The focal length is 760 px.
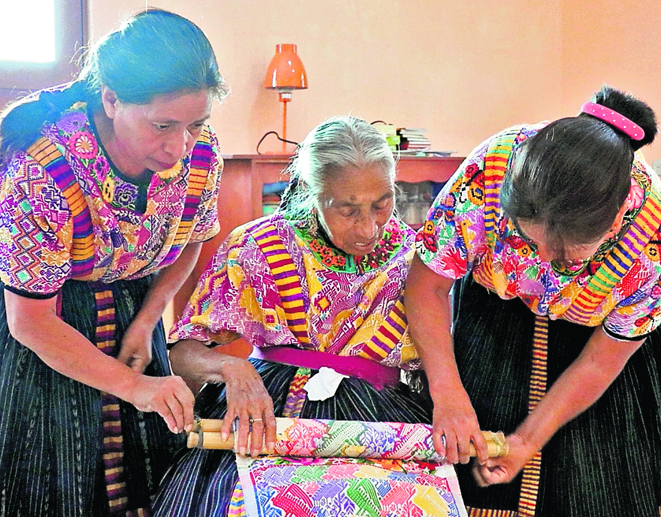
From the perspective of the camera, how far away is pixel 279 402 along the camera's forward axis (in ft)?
5.30

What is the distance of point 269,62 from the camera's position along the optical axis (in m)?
3.95

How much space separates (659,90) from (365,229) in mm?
2998

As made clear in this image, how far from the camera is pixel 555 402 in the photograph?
158cm

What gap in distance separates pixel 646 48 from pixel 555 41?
0.79 m

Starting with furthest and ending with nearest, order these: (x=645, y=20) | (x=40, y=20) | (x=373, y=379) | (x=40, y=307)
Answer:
1. (x=645, y=20)
2. (x=40, y=20)
3. (x=373, y=379)
4. (x=40, y=307)

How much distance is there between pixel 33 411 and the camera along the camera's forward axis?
4.96 feet

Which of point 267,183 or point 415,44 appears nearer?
point 267,183

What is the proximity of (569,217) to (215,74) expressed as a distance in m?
0.69

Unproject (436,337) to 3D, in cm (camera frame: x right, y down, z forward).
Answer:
(23, 17, 163)

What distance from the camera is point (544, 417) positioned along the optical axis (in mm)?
1583

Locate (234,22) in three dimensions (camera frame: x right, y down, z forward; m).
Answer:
(-0.49, -1.20, 3.86)

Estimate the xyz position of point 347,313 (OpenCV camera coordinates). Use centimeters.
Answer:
(4, 12, 171)

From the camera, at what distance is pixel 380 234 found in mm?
1738

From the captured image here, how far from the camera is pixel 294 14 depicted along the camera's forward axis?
4016 mm

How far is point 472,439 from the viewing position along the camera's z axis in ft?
4.99

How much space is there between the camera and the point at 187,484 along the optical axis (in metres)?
1.51

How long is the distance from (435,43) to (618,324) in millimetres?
3260

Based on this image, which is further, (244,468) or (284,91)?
(284,91)

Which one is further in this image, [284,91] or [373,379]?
[284,91]

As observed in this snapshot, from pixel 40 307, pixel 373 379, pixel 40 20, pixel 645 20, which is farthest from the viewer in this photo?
pixel 645 20

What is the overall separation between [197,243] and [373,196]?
440 millimetres

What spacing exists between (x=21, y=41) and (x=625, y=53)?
3.16 metres
